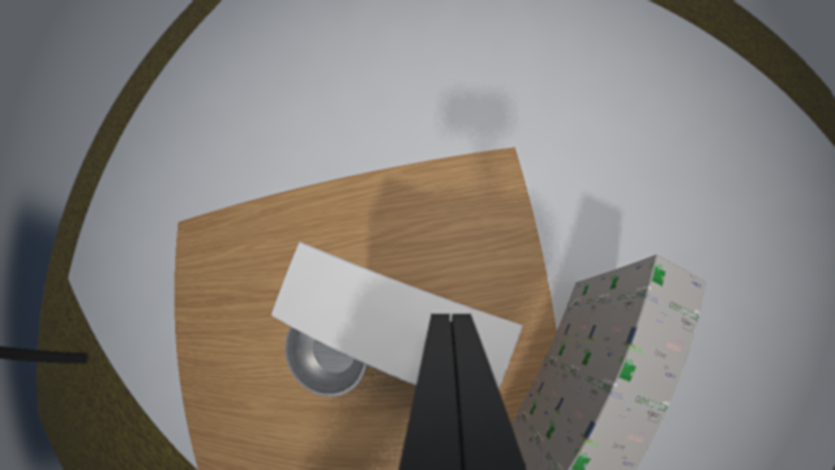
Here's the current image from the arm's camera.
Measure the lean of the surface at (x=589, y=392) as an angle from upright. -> 0°
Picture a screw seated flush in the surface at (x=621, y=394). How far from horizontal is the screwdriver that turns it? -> 90°
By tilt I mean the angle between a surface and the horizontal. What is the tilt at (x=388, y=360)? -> 0°
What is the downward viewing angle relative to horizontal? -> 73°
